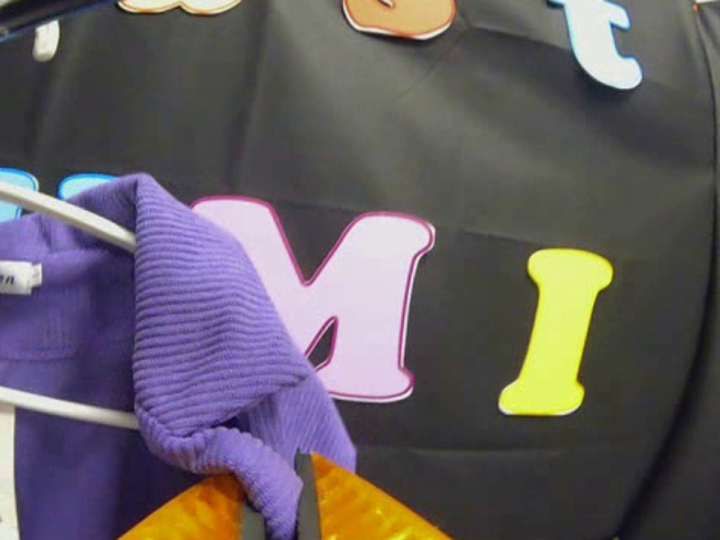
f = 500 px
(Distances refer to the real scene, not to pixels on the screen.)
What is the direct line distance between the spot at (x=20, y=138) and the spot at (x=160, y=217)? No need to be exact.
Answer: 67 cm
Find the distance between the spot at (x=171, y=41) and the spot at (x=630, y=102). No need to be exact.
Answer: 80 cm
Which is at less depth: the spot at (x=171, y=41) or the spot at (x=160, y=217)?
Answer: The spot at (x=160, y=217)
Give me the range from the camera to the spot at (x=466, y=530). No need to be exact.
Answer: 64 cm
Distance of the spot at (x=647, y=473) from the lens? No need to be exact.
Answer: 69 cm
